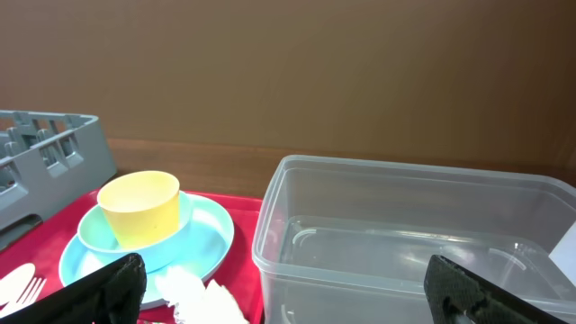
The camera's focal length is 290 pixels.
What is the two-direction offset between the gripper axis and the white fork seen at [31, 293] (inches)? left 10.0 and down 6.7
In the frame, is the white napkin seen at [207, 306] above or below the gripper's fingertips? below
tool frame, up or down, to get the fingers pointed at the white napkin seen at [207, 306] down
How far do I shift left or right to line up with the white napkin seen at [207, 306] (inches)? left 2.6
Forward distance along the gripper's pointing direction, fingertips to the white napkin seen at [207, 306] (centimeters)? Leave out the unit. 10.2
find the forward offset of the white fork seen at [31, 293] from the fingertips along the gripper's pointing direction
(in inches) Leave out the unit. 5.3
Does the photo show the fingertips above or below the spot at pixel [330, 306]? above
